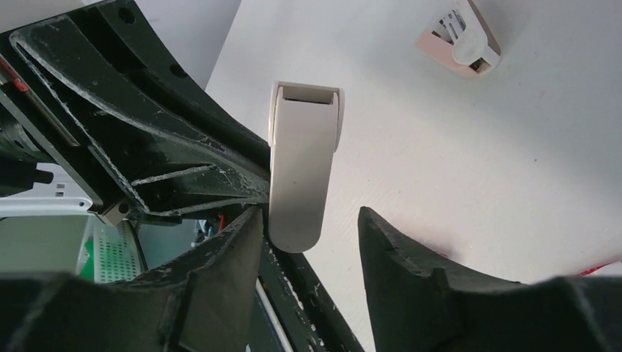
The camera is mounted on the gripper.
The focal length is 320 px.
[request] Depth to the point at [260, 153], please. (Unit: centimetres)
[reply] It's about 16 cm away.
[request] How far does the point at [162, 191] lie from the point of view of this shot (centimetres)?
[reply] I'd estimate 17 cm.
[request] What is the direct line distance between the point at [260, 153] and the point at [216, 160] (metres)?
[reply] Roughly 0.02 m.
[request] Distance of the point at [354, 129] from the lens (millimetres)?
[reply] The camera is 336 mm from the point at [354, 129].
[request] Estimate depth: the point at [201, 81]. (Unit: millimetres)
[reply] That's 684 mm.
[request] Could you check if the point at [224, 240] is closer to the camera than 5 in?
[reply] yes
